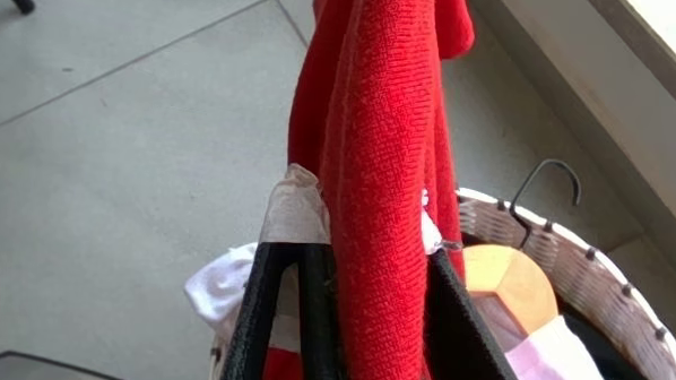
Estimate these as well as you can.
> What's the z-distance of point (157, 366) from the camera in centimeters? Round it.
92 cm
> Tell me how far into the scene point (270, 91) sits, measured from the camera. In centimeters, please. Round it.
110 cm
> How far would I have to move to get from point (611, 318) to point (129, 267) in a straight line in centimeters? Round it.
64 cm
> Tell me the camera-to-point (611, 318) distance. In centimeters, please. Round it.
58 cm
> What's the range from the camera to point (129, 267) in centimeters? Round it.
98 cm
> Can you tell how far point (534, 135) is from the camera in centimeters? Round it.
101 cm
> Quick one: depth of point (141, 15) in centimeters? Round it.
119 cm
